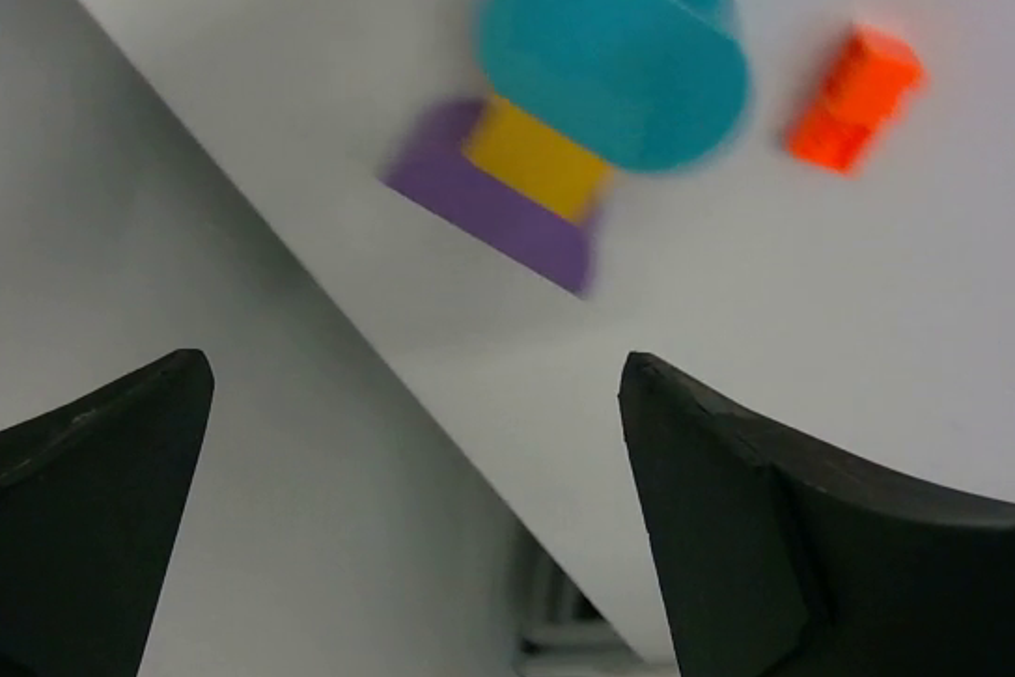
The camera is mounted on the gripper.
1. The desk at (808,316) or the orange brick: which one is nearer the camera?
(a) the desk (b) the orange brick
(b) the orange brick
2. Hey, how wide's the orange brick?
0.6in.
